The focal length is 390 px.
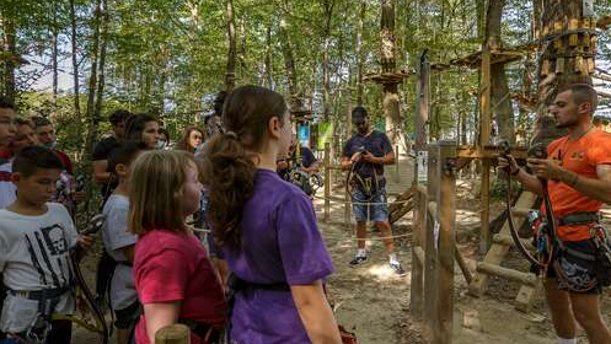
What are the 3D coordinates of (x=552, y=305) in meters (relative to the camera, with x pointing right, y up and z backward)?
(1.77, -0.95, -2.68)

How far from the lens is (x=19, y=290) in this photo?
6.67 feet

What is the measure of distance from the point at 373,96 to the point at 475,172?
501 inches

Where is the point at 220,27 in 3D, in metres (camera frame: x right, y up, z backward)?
(-4.12, 7.09, -19.70)

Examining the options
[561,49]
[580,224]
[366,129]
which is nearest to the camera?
[580,224]

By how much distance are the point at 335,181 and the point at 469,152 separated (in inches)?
421

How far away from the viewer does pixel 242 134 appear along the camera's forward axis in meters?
1.25

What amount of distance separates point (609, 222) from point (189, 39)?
1683 cm

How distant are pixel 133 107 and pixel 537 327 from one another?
9546 mm

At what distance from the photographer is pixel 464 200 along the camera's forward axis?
1009 centimetres

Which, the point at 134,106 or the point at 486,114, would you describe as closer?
the point at 486,114

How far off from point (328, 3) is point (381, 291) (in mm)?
15948

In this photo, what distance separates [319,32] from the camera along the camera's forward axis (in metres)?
20.4

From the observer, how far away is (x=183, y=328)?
0.96 meters

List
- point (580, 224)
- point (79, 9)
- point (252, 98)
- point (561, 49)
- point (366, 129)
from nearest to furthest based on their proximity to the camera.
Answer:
1. point (252, 98)
2. point (580, 224)
3. point (561, 49)
4. point (366, 129)
5. point (79, 9)

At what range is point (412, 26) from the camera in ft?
70.3

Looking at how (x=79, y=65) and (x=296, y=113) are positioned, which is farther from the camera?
(x=79, y=65)

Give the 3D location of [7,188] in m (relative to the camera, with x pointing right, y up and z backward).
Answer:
(-1.88, -0.11, -2.63)

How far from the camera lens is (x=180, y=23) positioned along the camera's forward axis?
1475 centimetres

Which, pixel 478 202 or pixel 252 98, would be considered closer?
pixel 252 98

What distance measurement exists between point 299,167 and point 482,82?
297 centimetres

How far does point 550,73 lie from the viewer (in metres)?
4.67

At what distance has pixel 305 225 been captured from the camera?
3.71ft
